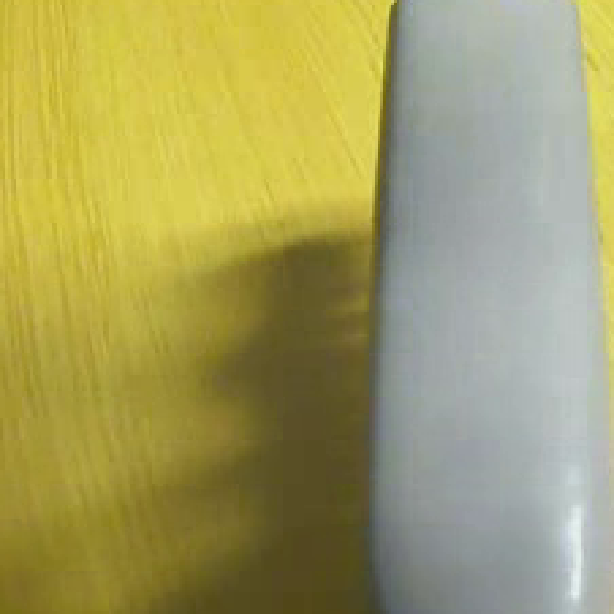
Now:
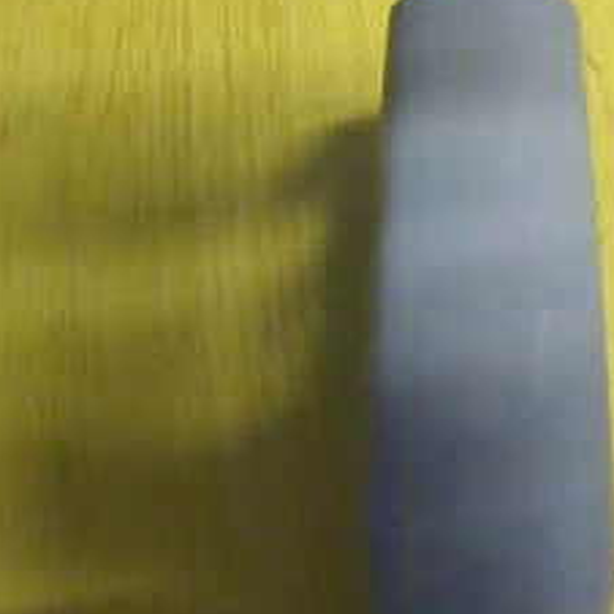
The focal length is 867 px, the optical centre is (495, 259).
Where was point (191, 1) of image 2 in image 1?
[30, 197]
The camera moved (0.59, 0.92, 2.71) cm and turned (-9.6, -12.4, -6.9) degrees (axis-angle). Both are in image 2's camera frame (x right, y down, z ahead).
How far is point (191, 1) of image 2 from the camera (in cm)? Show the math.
Match in image 1: (30, 197)
Lens distortion: too large to triangulate
Depth ≈ 25.9 cm
